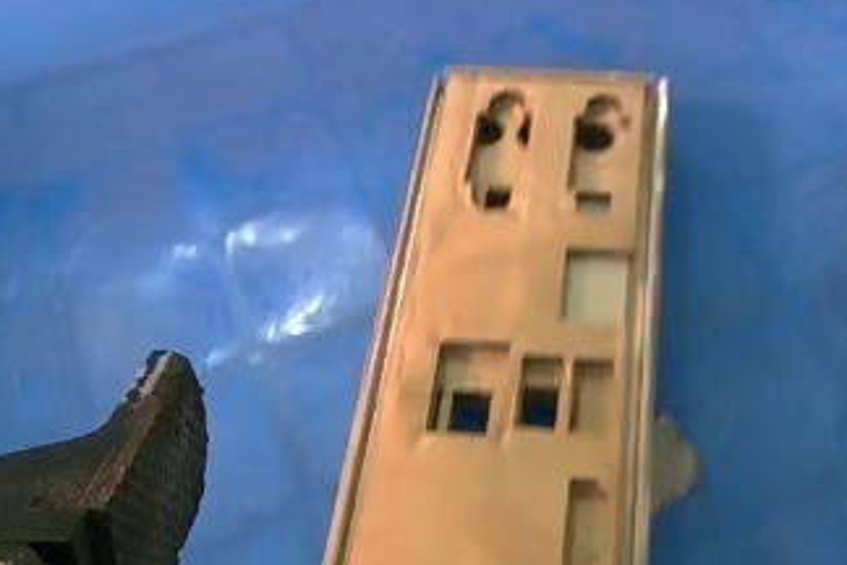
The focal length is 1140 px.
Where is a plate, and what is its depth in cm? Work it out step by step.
Position in the image: (516, 472)
Edges: (347, 462), (653, 478)
Apparent size = √((653 - 347)² + (478 - 462)²) = 306 px
Real size ≈ 5.3 cm
Depth = focal length × real size / apparent size = 1140 × 5.3 / 306 = 19.7 cm
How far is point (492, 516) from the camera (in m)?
0.189
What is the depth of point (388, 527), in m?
0.189
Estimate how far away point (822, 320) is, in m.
0.225
